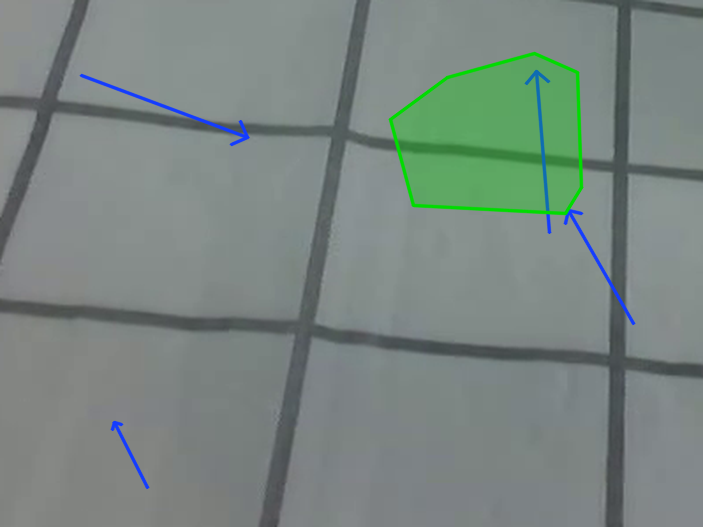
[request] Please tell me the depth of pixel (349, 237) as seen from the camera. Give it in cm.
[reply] 26
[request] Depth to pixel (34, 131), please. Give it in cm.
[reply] 27
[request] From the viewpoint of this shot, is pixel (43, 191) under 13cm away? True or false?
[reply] False
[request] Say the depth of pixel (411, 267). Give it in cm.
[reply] 25
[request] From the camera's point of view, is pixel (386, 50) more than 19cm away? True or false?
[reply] True
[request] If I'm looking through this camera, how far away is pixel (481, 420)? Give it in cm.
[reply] 24
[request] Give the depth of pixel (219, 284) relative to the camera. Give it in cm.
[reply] 25
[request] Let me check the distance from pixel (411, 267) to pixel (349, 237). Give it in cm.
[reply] 1
